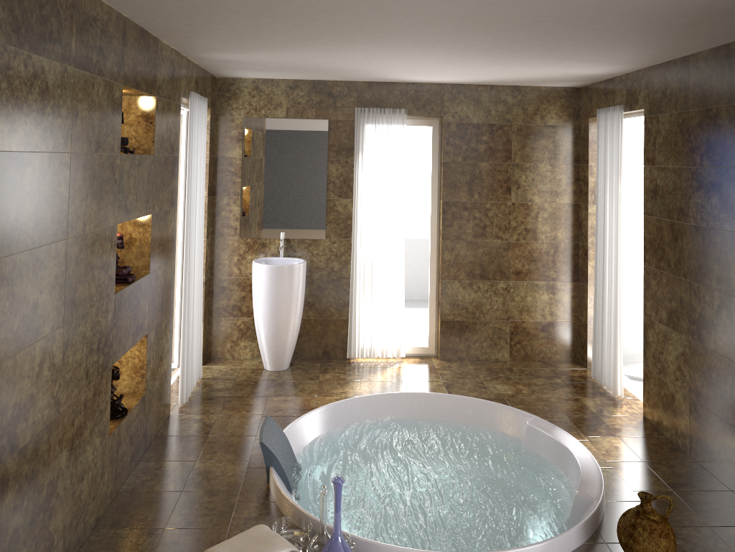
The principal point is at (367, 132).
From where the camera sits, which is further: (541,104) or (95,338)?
(541,104)

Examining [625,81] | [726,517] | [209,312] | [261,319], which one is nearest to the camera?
[726,517]

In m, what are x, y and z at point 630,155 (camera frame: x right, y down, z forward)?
(2.29, 0.20, 5.40)

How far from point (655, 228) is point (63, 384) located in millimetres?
3726

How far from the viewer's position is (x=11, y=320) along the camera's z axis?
2.16 meters

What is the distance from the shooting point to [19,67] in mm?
2169

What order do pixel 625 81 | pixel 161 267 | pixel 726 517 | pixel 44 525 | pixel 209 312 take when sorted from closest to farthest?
1. pixel 44 525
2. pixel 726 517
3. pixel 161 267
4. pixel 625 81
5. pixel 209 312

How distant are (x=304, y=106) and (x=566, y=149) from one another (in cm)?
244

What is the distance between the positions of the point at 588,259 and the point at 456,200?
49.3 inches

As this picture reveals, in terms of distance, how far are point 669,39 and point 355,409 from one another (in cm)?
299

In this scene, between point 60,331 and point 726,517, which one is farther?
point 726,517

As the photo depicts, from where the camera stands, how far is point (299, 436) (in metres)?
3.67

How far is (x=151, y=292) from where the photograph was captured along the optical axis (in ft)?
12.4

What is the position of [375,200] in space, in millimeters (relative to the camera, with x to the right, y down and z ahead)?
(74, 602, 5576)

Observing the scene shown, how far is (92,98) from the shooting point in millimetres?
2822

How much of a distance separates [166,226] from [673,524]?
330 centimetres

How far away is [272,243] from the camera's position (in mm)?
5556

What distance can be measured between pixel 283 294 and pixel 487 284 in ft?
6.06

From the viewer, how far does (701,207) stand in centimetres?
378

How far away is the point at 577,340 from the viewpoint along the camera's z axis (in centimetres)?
564

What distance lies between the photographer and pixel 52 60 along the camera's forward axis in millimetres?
2416

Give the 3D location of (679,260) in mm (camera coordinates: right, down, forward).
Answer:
(2017, 823, 4013)

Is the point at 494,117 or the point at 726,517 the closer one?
the point at 726,517
